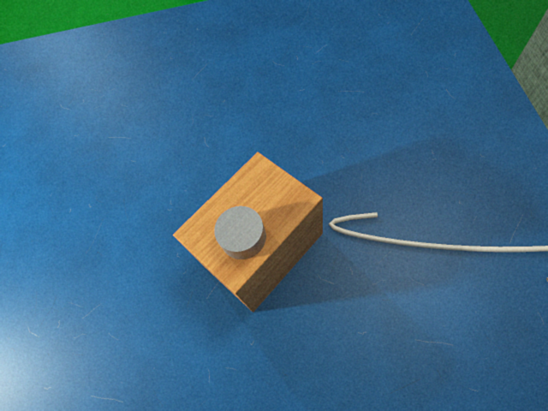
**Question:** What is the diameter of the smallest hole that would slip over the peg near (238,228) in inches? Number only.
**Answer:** 1.3

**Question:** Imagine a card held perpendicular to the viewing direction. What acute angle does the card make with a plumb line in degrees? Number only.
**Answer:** 63

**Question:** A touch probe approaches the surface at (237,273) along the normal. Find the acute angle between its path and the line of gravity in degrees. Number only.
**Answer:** 0

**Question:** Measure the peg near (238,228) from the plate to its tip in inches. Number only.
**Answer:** 0.7

